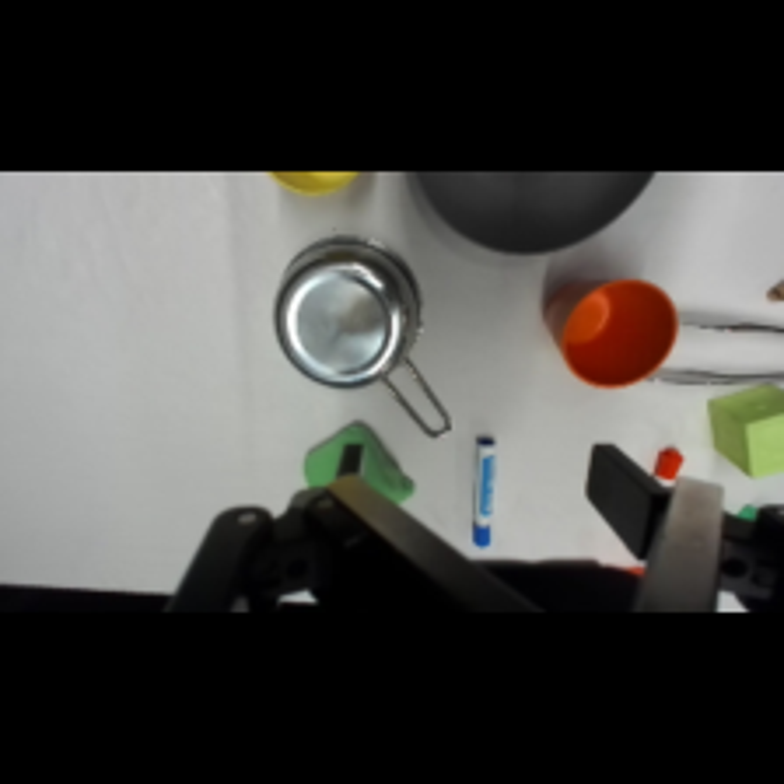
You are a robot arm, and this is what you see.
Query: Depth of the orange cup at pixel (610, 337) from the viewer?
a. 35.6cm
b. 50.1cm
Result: a
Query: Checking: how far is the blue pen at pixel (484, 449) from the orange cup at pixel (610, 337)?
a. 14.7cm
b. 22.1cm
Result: a
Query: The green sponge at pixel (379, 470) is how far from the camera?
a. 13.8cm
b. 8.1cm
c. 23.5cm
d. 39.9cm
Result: d
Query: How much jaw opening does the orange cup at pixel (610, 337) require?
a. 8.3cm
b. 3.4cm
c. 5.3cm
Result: a
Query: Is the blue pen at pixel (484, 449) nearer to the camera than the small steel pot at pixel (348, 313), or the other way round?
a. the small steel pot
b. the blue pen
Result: a
